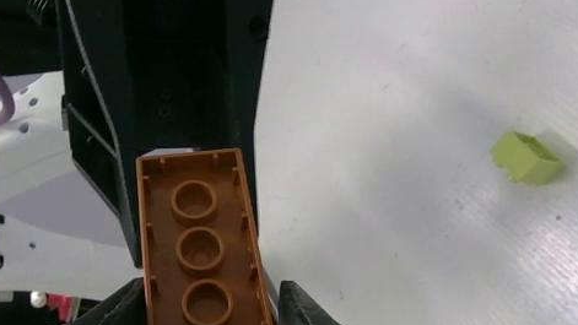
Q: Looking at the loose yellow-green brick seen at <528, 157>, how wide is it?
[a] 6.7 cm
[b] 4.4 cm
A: b
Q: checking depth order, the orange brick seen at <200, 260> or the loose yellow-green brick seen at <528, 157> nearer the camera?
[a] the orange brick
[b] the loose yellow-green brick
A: a
